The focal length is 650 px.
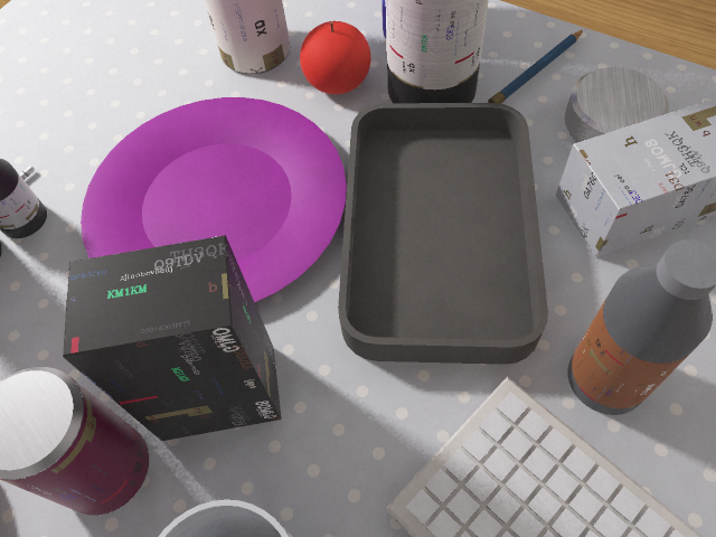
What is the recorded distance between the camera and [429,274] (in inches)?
21.17

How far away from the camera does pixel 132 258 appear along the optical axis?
0.369m

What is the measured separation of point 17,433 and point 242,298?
0.478ft

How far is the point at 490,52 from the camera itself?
66.9cm

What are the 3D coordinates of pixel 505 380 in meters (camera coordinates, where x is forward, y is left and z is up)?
(0.477, -0.108, -0.083)

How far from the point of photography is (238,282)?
0.393m

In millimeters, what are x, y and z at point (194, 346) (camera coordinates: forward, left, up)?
(356, 90, -43)

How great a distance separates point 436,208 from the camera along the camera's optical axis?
571 mm

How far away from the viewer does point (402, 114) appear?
1.970 ft

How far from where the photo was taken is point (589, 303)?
1.704 feet

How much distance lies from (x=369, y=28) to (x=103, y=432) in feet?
1.630

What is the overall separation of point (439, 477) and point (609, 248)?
238mm

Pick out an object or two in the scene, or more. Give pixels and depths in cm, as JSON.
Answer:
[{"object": "tray", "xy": [441, 236], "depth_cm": 55.6}, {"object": "bottle", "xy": [644, 329], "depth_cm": 37.0}, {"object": "plate", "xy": [222, 188], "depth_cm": 59.5}, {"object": "box", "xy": [172, 338], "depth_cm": 34.4}]

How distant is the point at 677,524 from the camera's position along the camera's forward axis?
1.382 ft

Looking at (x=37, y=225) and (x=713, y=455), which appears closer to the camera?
(x=713, y=455)

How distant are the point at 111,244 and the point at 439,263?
282 millimetres

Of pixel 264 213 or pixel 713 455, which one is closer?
pixel 713 455

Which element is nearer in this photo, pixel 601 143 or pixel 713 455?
pixel 713 455
